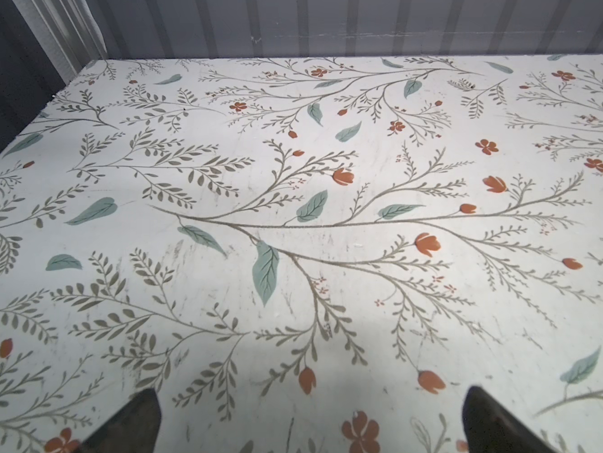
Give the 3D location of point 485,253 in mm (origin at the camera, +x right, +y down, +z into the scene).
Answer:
(109, 15, 177)

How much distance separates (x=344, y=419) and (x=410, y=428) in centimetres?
2.9

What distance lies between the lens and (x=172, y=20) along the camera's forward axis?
363 mm

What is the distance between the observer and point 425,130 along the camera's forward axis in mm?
249

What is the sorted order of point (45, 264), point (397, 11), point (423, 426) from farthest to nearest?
point (397, 11), point (45, 264), point (423, 426)

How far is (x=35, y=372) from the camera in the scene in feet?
0.50

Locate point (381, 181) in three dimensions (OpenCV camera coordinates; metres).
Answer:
(0.058, -0.030, 0.217)

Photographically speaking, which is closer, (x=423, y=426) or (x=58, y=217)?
(x=423, y=426)

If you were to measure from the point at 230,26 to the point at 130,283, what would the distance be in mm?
310

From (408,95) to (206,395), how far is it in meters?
0.27

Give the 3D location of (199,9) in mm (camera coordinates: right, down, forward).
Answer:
(-115, -229, 352)

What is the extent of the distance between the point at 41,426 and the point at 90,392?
2.0 centimetres

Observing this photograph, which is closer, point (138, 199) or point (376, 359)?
point (376, 359)

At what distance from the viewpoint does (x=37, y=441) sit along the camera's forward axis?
134 millimetres

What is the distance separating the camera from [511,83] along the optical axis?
11.23 inches

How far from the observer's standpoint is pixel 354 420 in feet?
0.43

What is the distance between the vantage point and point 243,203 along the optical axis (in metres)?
0.21

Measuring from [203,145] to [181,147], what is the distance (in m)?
0.02

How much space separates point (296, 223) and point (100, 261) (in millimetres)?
121

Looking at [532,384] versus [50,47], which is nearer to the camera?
[532,384]

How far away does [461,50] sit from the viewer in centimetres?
36.4

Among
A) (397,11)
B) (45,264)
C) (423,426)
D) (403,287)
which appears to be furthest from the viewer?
(397,11)

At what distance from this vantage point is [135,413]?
84 mm
